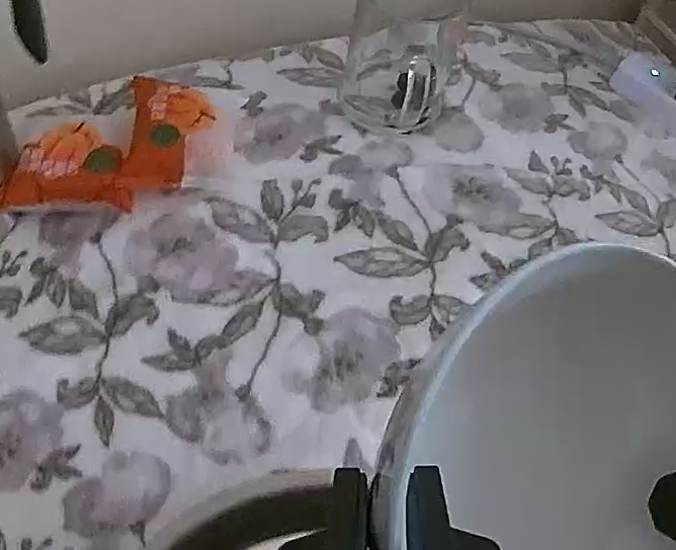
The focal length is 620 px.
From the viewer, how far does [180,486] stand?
321mm

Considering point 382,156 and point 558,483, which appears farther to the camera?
point 382,156

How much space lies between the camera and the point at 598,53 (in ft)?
1.917

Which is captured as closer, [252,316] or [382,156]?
[252,316]

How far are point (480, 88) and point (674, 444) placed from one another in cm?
43.5

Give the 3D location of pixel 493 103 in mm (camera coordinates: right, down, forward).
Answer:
(132, -150, 513)

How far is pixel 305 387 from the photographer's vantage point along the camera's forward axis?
36.1 cm

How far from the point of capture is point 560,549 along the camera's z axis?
5.54 inches

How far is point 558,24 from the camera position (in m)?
0.604

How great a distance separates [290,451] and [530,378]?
0.225 m

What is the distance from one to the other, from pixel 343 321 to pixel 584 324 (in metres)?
0.253

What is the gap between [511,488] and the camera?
13.8cm

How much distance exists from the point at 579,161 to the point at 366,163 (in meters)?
0.184

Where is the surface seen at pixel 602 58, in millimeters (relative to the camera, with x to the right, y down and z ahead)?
(272, -232, 581)

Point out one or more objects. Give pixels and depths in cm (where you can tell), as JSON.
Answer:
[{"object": "plate", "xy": [217, 522], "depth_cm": 26.0}, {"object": "white power strip", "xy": [653, 85], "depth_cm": 52.5}, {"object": "floral tablecloth", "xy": [77, 400], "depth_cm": 34.0}, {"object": "clear glass mug", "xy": [407, 51]}, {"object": "pale blue bowl", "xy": [585, 430], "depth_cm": 14.4}]

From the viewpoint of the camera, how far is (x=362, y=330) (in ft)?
1.261

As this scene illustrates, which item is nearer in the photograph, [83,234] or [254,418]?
[254,418]

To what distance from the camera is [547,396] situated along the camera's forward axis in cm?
14.1
